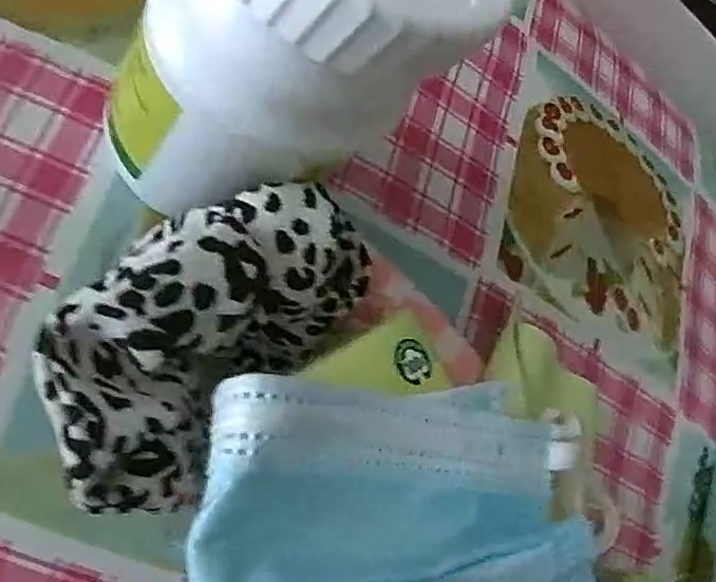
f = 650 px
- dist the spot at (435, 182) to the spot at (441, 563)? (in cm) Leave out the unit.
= 13.8
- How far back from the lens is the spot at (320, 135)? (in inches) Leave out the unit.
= 4.8
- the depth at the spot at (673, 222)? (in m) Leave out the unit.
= 0.294
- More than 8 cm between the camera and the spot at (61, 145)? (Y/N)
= Y
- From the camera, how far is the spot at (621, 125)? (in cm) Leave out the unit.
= 28.8
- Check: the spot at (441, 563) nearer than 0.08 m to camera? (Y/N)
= N
